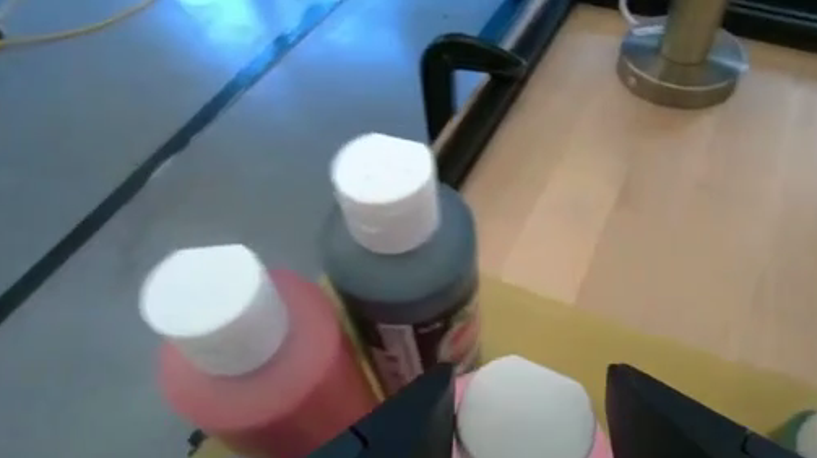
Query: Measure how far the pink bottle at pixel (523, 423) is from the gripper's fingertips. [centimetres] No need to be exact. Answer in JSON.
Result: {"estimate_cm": 2}
